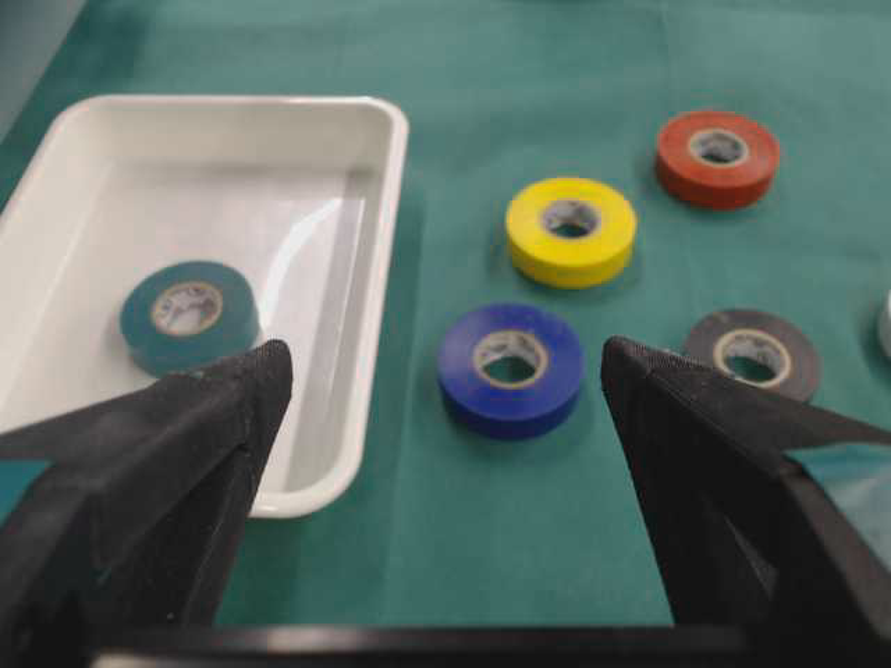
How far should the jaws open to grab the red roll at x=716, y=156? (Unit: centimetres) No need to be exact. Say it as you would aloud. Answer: seven centimetres
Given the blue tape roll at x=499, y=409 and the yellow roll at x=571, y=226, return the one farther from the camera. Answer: the yellow roll
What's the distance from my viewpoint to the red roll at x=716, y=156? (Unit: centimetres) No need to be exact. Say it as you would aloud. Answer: fifty-six centimetres
